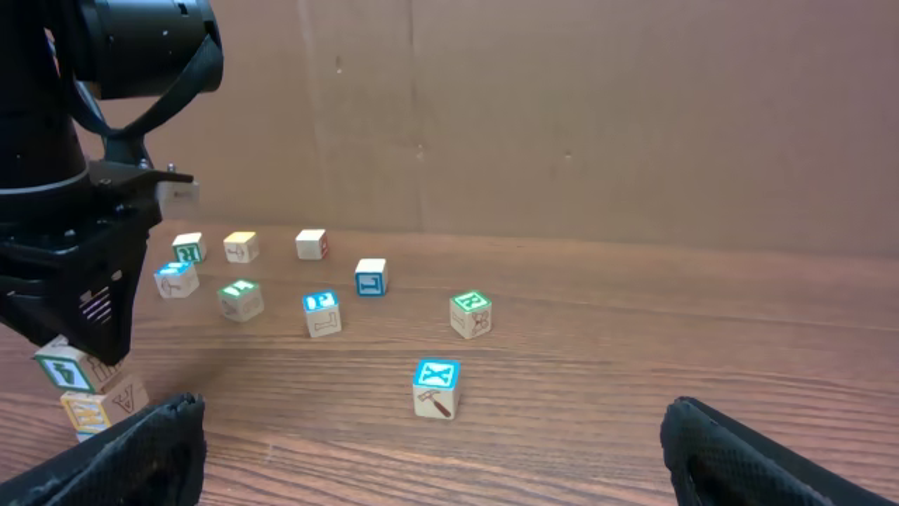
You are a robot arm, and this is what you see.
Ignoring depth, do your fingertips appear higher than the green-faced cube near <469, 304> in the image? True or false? False.
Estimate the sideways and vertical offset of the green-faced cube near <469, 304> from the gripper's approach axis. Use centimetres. 2.0 right and 14.7 down
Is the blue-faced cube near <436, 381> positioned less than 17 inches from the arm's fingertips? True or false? True.
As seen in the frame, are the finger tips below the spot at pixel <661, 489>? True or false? False.
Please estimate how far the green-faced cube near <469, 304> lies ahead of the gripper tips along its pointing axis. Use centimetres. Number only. 29.0
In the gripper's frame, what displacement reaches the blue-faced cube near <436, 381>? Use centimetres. 0.8 left, 14.8 down and 18.5 forward
